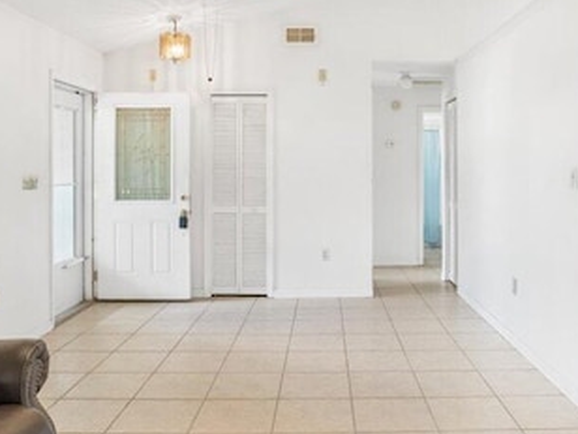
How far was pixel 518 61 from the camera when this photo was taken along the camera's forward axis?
3767mm

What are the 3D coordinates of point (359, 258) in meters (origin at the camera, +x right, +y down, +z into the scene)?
(0.72, 0.40, 5.60)

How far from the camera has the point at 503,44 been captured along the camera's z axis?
4082 mm

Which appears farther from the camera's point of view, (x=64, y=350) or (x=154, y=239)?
(x=154, y=239)

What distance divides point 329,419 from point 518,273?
72.0 inches

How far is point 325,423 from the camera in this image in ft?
9.50

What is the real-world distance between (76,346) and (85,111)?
226 centimetres

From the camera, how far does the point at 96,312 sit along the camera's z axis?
522cm

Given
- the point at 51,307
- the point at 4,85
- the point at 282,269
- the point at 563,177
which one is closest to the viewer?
the point at 563,177

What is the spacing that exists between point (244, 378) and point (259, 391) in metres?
0.24

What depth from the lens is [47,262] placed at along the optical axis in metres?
4.67

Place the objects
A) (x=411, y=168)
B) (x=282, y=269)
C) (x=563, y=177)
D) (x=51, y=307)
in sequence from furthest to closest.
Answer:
(x=411, y=168) → (x=282, y=269) → (x=51, y=307) → (x=563, y=177)

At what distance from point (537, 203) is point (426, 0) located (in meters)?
2.76

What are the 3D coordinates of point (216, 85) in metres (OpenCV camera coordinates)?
(-0.69, -1.30, 5.50)

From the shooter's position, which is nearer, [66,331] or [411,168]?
[66,331]

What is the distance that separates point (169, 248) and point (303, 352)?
2005 mm

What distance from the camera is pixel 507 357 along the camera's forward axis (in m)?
3.77

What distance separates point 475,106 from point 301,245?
2132 mm

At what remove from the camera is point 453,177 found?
234 inches

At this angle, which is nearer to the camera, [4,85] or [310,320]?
[4,85]

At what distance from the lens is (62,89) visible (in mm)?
5020

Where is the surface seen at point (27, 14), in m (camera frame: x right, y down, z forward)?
(-1.92, -1.51, 4.21)

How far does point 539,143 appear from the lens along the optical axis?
3.42 metres
